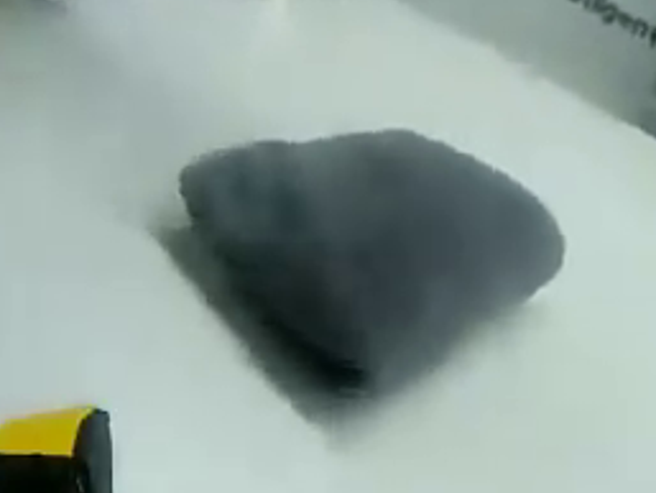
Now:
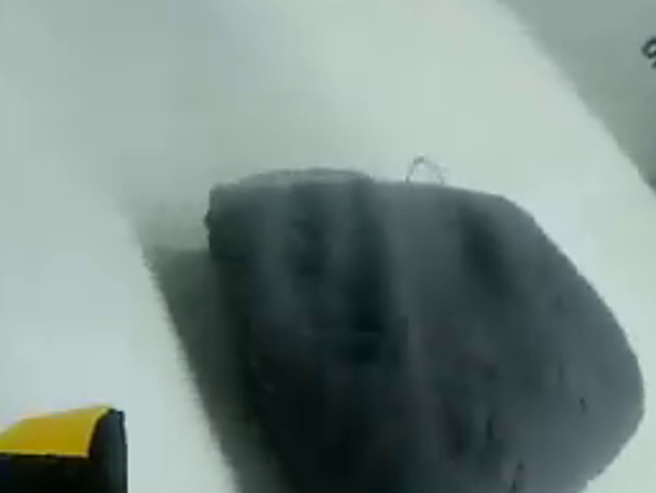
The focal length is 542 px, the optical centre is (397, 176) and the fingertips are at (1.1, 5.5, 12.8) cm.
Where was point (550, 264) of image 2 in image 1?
[442, 157]
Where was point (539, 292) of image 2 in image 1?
[434, 175]
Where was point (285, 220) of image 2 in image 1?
[224, 175]
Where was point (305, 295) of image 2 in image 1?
[241, 212]
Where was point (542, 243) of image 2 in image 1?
[435, 146]
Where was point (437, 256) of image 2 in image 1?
[345, 169]
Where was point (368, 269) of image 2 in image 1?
[288, 186]
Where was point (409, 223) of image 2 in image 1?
[320, 155]
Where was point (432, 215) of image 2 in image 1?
[338, 148]
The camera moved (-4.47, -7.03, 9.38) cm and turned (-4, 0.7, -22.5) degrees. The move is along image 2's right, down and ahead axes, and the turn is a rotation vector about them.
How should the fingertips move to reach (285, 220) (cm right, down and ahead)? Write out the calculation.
Match in image 1: (224, 175)
Lens distortion: small
Without the rotation = (224, 175) rotated by (4, -0.7, 22.5) degrees = (237, 70)
Parallax in y = 70 − 220 = -150 px
Pixels from centre = 70 − 176 = -106 px
Depth = (focal length × move down − pixels from centre × move ahead) ÷ parallax = (542 × (-7.03) − (-106) × 9.38) ÷ (-150) = (-3810.26 − (-994.28)) ÷ (-150) = -2815.98 ÷ (-150) = 18.8 cm
Right of the camera = (x − centre x) × depth ÷ focal length = (285 − 397) × 18.8 ÷ 542 = -3.9 cm
Down from the camera = (y − centre y) × depth ÷ focal length = (220 − 176) × 18.8 ÷ 542 = 1.5 cm
Offset = (right, down, depth) − fingertips = (-3.9, 1.5, 18.8) − (1.1, 5.5, 12.8) = (-5.0, -4.0, 6.0) cm
Between the fingers? no
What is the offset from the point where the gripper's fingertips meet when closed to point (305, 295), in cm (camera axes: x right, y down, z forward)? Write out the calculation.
Match in image 1: (241, 212)
Lens distortion: small
Without the rotation = (241, 212) rotated by (4, -0.7, 22.5) degrees = (239, 111)
Parallax in y = 111 − 295 = -184 px
Pixels from centre = 111 − 176 = -65 px
Depth = (focal length × move down − pixels from centre × move ahead) ÷ parallax = (542 × (-7.03) − (-65) × 9.38) ÷ (-184) = (-3810.26 − (-609.7)) ÷ (-184) = -3200.56 ÷ (-184) = 17.4 cm
Right of the camera ≈ -3.1 cm
Down from the camera ≈ 3.9 cm
Offset = (right, down, depth) − fingertips = (-3.1, 3.9, 17.4) − (1.1, 5.5, 12.8) = (-4.2, -1.6, 4.6) cm
Between the fingers? no
